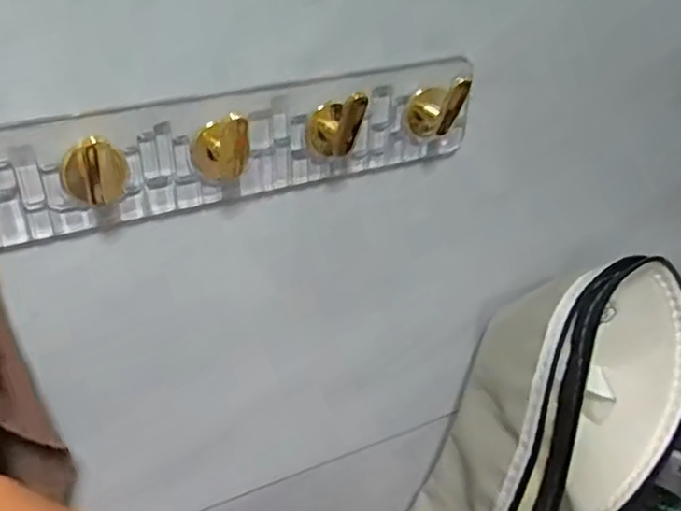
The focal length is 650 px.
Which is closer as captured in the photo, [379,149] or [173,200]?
[173,200]

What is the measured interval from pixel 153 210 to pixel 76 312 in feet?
0.22

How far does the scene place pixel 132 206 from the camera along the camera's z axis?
31.0 cm

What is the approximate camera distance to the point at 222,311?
1.250 feet

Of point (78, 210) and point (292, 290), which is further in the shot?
point (292, 290)

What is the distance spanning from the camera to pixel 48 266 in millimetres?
305

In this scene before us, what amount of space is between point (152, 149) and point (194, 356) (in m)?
0.14

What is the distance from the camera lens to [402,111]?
0.36m

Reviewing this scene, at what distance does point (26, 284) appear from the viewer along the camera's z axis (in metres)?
0.30

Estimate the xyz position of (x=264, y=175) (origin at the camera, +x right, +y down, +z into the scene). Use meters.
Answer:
(-0.039, -0.042, 0.338)

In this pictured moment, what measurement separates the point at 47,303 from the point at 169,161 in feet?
0.30

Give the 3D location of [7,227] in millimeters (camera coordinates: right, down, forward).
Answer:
(-150, -13, 286)

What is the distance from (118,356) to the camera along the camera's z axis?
354mm

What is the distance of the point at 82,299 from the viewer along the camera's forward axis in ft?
1.06

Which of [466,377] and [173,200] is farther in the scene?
[466,377]

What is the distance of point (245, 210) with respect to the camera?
1.141 feet

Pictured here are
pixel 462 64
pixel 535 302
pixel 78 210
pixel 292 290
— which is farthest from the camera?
pixel 535 302

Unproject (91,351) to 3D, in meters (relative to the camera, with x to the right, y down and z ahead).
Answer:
(-0.134, 0.052, 0.343)

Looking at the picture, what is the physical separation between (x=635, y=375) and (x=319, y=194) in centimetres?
31.7

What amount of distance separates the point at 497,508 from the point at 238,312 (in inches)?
8.98

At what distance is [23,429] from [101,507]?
0.367ft

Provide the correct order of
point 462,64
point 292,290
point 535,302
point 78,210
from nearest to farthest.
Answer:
point 78,210 < point 462,64 < point 292,290 < point 535,302

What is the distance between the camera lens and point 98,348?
0.34 meters
